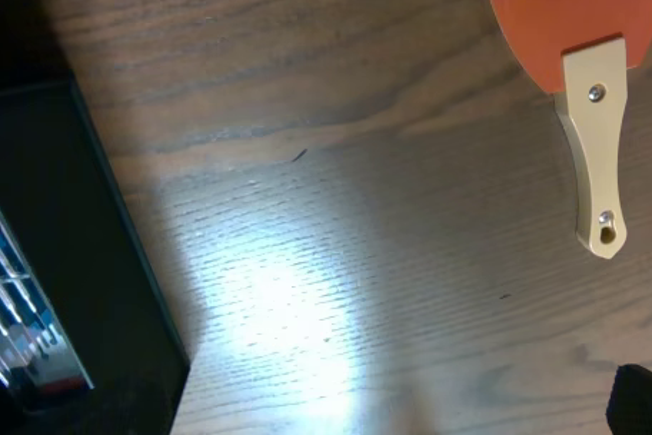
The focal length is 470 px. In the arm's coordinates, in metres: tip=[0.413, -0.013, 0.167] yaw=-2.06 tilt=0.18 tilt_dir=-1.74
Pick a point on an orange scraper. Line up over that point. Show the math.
Orange scraper: pixel (578, 22)
Going straight down, the gripper lands at: (332, 179)
Error right in the picture: about 0.122 m
Error up in the picture: about 0.082 m
Picture right, in the arm's axes = (cos(yaw), sin(yaw)) = (cos(-2.06), sin(-2.06)) = (-0.470, -0.883)
Picture up, in the arm's axes = (-sin(yaw), cos(yaw)) = (0.883, -0.470)
Move = error right * picture right + error up * picture up = 0.122 * (-0.470, -0.883) + 0.082 * (0.883, -0.470) = (0.015, -0.146) m
New position = tip + move = (0.413, -0.013) + (0.015, -0.146) = (0.428, -0.159) m
Length of the move = sqrt(0.015^2 + (-0.146)^2) = 0.147 m
Already lined up (within 0.02 m)? 0.147 >= 0.02, so no
